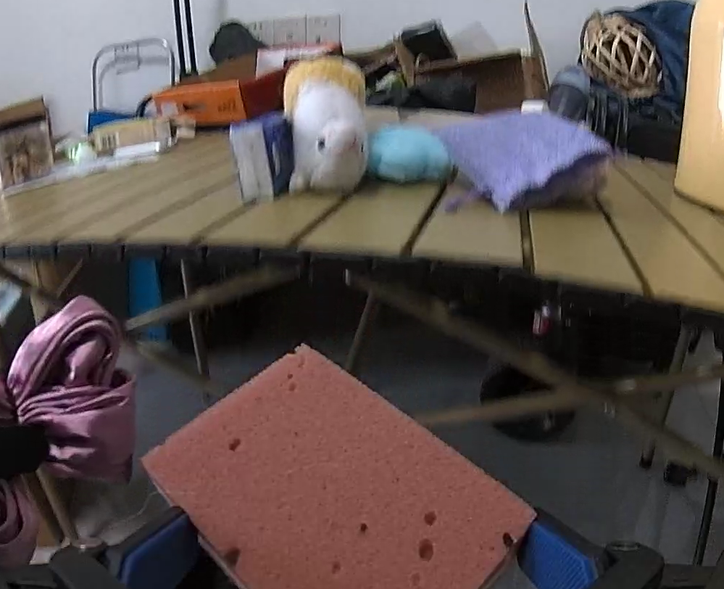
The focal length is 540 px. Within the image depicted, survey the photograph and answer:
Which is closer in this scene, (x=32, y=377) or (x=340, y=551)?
(x=340, y=551)

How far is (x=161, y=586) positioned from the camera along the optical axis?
10.0cm

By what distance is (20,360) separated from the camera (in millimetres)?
186

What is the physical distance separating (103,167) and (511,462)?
76.6 centimetres

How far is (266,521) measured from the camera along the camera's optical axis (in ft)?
0.402

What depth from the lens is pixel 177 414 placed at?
0.981m

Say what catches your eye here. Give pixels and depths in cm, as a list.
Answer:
- pink sponge (338, 516): 12.4 cm

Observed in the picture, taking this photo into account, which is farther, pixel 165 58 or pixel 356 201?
pixel 165 58

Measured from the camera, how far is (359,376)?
1.097 m

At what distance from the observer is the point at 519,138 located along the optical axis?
379 millimetres

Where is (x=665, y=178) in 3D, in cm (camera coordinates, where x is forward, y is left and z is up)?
(54.7, -34.9, 14.8)

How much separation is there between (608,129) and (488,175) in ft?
1.478

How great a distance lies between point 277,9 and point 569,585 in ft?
4.824

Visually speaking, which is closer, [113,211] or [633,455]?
[113,211]

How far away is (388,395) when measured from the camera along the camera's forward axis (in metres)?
1.034

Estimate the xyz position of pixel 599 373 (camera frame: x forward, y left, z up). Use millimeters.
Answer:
(1092, -522, -160)

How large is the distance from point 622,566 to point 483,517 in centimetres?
5.0

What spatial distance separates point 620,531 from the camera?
0.688 metres
